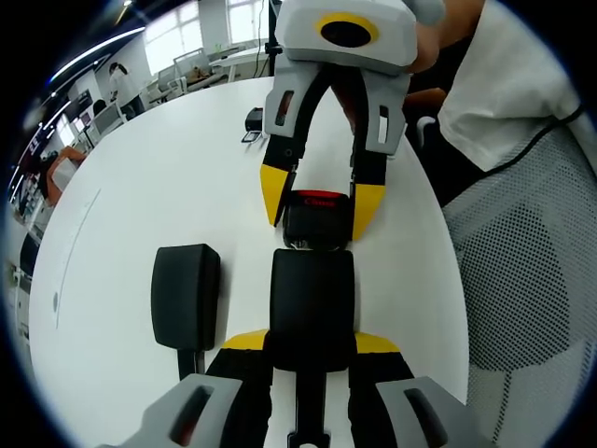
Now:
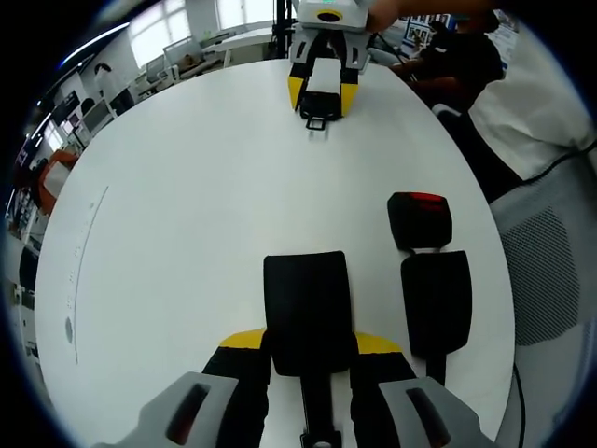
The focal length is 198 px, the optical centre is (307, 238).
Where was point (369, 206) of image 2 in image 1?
hidden
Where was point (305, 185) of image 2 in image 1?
[229, 180]
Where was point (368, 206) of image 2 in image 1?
hidden
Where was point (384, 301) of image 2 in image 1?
[270, 286]
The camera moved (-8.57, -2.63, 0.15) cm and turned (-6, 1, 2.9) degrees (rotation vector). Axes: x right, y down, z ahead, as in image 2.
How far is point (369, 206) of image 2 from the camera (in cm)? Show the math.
In image 1: hidden, so can't triangulate
Estimated depth ≈ 16.9 cm
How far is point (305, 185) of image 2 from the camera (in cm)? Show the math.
In image 1: (229, 180)
Lens distortion: too large to triangulate
Estimated depth ≈ 17.7 cm
